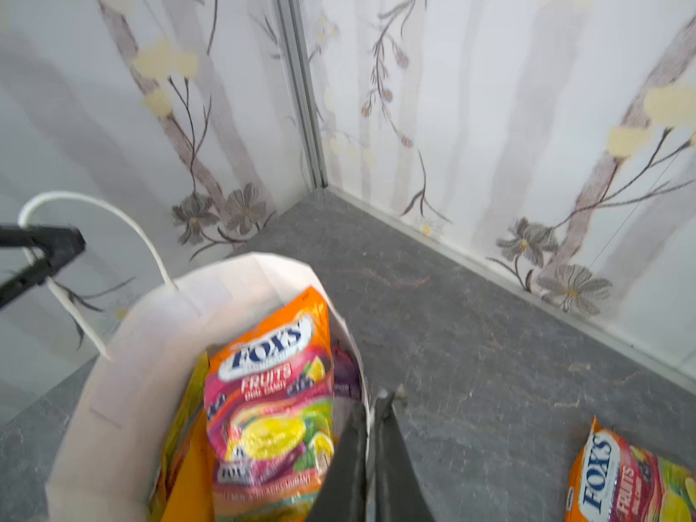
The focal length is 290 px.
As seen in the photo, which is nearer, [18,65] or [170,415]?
[170,415]

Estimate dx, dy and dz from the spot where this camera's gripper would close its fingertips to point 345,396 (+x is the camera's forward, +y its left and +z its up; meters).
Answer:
(0.153, 0.007, -0.057)

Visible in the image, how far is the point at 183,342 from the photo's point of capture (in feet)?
0.927

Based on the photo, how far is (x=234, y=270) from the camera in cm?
27.0

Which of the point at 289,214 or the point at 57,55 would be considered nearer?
the point at 57,55

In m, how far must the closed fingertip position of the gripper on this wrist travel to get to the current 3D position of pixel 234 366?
0.211

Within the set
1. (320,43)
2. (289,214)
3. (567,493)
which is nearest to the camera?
(567,493)

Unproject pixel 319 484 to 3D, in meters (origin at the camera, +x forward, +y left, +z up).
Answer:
(0.214, 0.019, -0.147)

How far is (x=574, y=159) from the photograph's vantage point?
37.2 centimetres

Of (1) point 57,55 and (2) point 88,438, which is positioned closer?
(2) point 88,438

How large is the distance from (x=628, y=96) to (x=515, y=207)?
19.3cm

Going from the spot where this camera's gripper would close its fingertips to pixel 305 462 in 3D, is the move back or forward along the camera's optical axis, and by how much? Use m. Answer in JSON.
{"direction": "forward", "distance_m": 0.129}

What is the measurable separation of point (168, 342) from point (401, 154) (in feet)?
1.554

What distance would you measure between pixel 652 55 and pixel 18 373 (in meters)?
0.918

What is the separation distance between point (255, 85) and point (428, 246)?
1.458 feet

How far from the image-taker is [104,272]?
523 millimetres

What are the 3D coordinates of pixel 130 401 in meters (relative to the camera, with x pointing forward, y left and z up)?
(0.243, 0.165, -0.100)

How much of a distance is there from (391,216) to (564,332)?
39.3 centimetres

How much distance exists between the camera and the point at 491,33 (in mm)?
354

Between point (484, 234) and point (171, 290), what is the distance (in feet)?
1.638

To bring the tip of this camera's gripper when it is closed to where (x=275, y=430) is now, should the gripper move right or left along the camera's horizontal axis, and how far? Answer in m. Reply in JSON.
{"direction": "left", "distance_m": 0.061}

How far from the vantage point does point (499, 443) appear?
1.272 ft

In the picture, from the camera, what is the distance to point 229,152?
22.96 inches

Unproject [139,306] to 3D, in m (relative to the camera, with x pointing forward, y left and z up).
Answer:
(0.249, 0.164, -0.033)

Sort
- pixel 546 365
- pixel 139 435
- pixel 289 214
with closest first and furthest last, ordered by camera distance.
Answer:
1. pixel 139 435
2. pixel 546 365
3. pixel 289 214

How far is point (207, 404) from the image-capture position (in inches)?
10.47

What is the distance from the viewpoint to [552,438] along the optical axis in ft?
1.257
